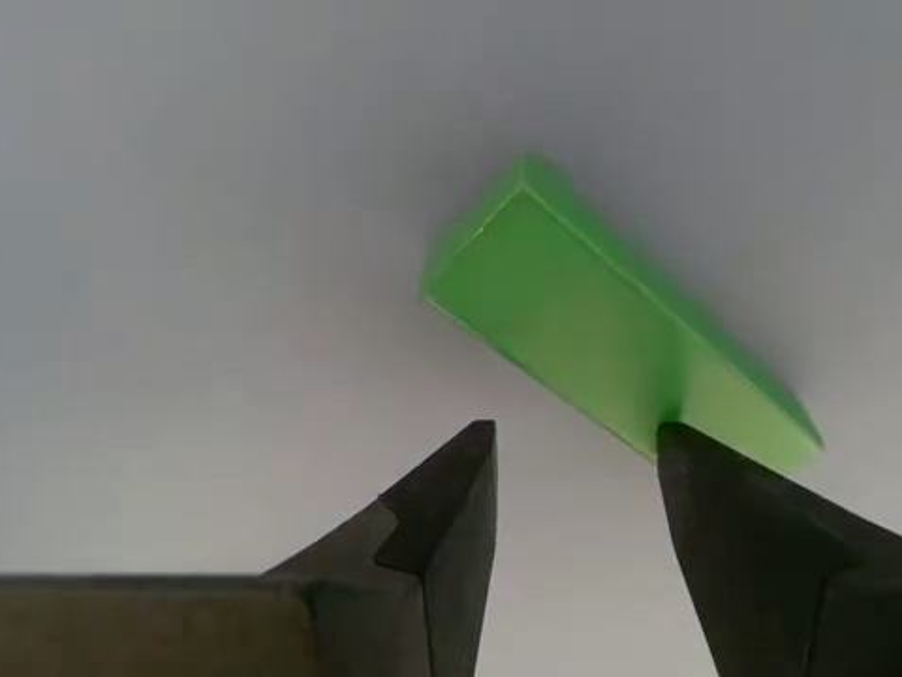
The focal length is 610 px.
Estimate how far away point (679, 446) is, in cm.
9.1
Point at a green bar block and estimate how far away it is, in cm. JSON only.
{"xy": [536, 279], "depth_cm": 9.3}
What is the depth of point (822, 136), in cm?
9.8
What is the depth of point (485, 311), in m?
0.096
